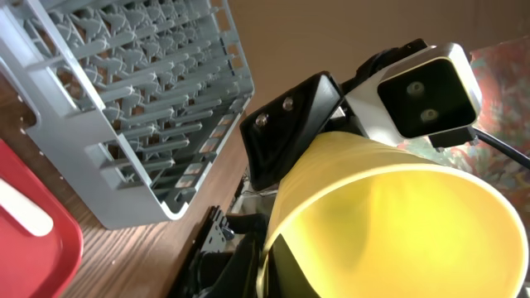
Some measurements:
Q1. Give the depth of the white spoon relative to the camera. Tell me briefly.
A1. Roughly 26.1 centimetres.

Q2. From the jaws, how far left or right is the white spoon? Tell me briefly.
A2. Maybe 23.4 centimetres left.

